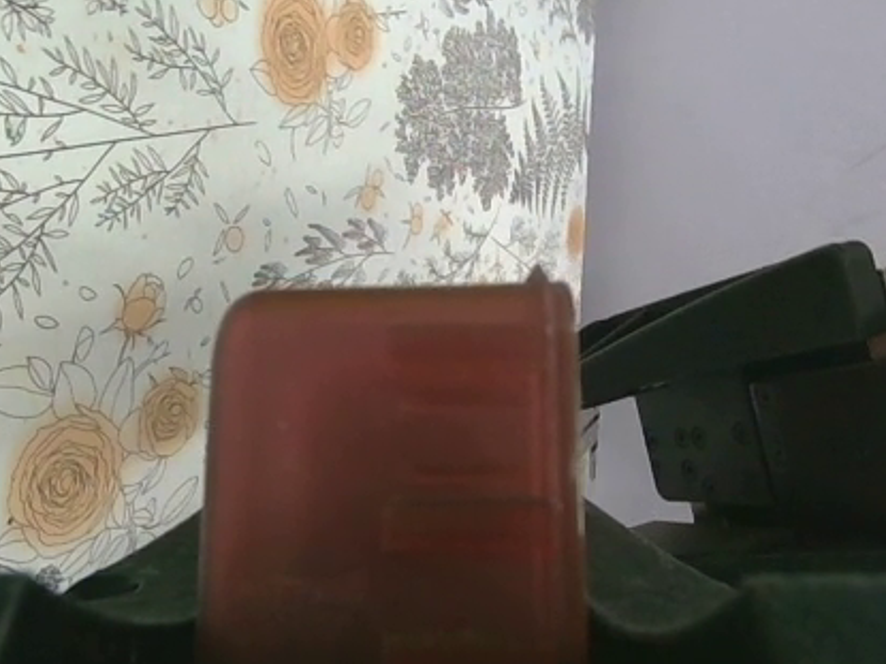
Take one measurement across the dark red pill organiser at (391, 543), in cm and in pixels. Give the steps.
Real span ≈ 3.1 cm
Edge pixels: (201, 557), (581, 557)
Span in the image = 581 − 201 = 380 px
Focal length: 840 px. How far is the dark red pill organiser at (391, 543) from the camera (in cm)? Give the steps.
Distance = focal length × real span / span in the image = 840 × 3.1 / 380 = 6.9 cm
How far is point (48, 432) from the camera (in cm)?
23.1
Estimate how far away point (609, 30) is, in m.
0.643
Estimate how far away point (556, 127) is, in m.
0.567
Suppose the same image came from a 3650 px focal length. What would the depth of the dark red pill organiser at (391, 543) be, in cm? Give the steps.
Distance = focal length × real span / span in the image = 3650 × 3.1 / 380 = 29.8 cm
